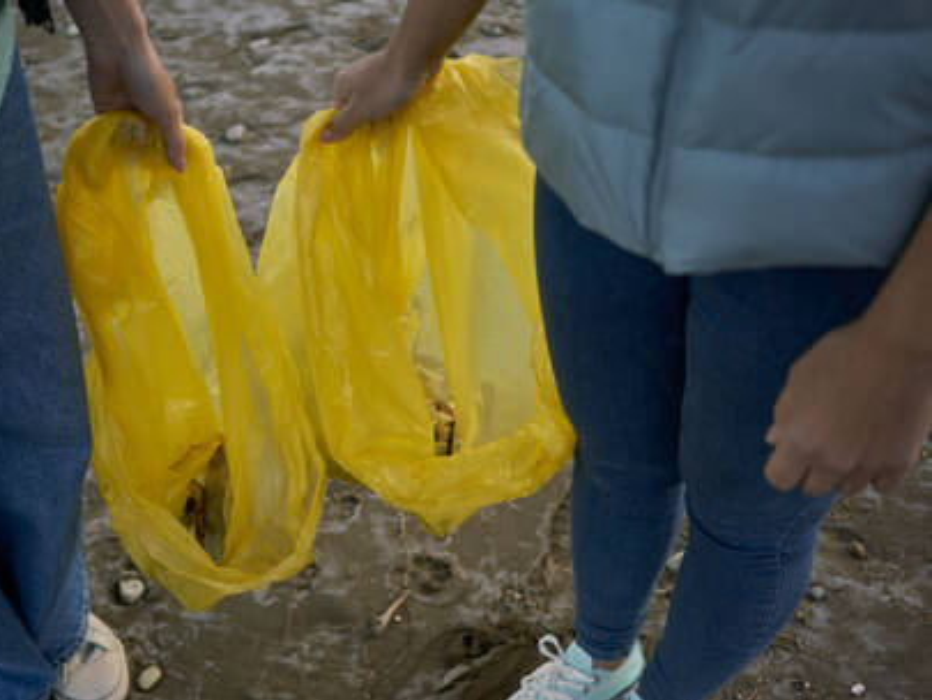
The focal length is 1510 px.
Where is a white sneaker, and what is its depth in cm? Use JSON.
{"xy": [93, 673], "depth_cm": 166.7}
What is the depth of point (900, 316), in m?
1.022
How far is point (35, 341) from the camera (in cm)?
136.5
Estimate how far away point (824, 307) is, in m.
1.110
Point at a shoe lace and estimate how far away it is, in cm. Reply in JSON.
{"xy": [548, 689], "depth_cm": 160.9}
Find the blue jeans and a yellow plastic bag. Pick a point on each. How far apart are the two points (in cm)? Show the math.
Blue jeans: at (682, 447), depth ~ 126.7 cm
Yellow plastic bag: at (185, 371), depth ~ 159.1 cm
Gap across the image ~ 45.9 cm
Depth gap = 159.1 - 126.7 = 32.4 cm
Straight-line distance = sqrt(gap across the image**2 + depth gap**2) = sqrt(45.9**2 + 32.4**2) = 56.2 cm
